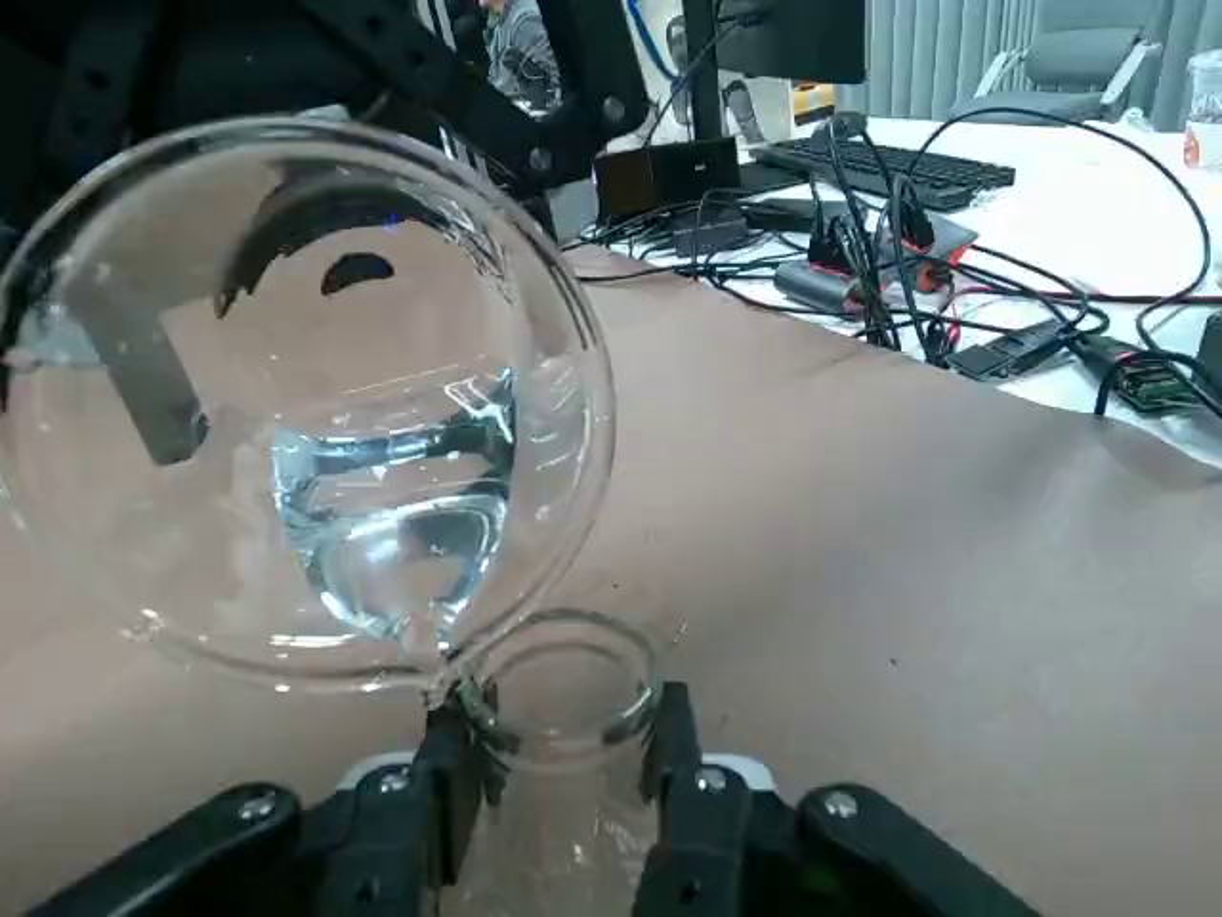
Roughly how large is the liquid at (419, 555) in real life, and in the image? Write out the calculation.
Real size ≈ 5.6 cm
Edges: (385, 413), (444, 656)
Size in the image = √((444 - 385)² + (656 - 413)²) = 250 px
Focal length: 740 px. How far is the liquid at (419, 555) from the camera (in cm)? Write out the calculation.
Distance = focal length × real size / size in the image = 740 × 5.6 / 250 = 16.6 cm
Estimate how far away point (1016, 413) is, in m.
0.464
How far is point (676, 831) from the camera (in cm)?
9.6
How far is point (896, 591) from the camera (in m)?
0.355
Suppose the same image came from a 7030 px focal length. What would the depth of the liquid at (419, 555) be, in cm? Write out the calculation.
Distance = focal length × real size / size in the image = 7030 × 5.6 / 250 = 157.5 cm
